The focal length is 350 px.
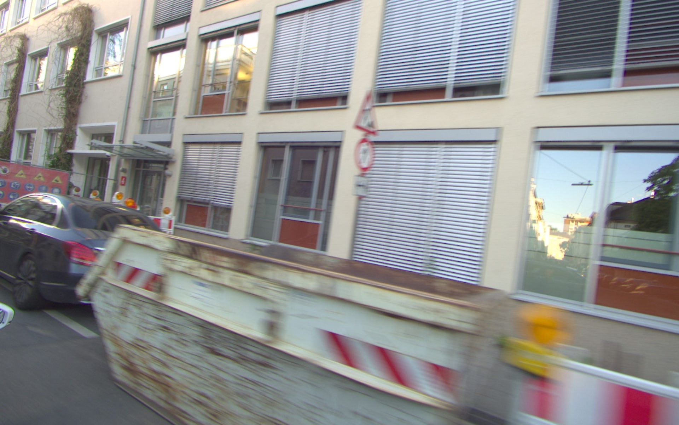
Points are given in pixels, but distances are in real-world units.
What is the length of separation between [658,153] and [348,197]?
5.00m

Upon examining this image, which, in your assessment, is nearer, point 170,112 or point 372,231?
point 372,231

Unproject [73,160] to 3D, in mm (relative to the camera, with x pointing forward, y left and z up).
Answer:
(14365, 10998, 2430)

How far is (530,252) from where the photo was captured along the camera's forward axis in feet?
18.9

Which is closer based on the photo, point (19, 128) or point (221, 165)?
point (221, 165)

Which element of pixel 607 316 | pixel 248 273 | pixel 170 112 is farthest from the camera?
pixel 170 112

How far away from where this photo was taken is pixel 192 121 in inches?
406

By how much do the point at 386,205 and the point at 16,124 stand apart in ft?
70.9

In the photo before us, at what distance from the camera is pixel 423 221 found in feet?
21.6

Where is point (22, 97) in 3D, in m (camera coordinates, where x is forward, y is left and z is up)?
(17.96, 16.37, 6.15)

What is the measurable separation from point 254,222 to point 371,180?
3.95m

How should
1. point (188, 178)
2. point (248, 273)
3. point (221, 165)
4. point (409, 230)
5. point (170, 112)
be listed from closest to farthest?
point (409, 230)
point (248, 273)
point (221, 165)
point (188, 178)
point (170, 112)

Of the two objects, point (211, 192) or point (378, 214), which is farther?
point (211, 192)

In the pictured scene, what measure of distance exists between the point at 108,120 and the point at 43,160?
18.9ft

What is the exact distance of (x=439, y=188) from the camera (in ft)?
21.2

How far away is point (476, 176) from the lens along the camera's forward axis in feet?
20.1

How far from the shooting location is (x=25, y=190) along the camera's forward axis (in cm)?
987

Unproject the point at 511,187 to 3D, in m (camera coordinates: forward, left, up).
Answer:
(5.79, -2.82, 0.55)

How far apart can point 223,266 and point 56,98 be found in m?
11.5

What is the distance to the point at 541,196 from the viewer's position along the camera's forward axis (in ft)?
34.9

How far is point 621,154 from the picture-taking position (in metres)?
5.21

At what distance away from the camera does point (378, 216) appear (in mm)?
6994

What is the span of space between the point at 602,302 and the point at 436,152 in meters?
3.44
